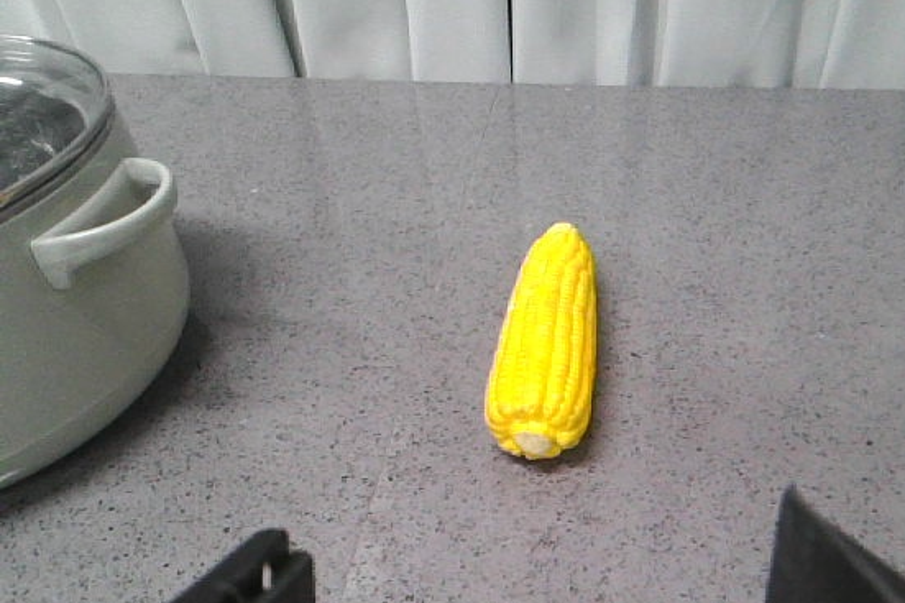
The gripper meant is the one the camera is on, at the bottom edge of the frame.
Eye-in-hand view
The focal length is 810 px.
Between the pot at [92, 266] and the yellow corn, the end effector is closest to the yellow corn.
